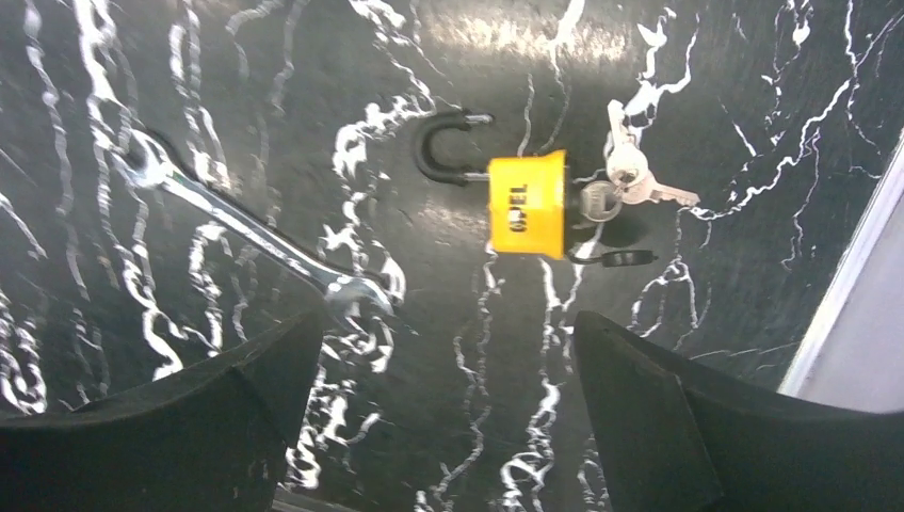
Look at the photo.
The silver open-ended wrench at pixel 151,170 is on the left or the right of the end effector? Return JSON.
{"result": "left"}

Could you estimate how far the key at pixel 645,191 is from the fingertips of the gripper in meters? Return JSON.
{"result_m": 0.133}

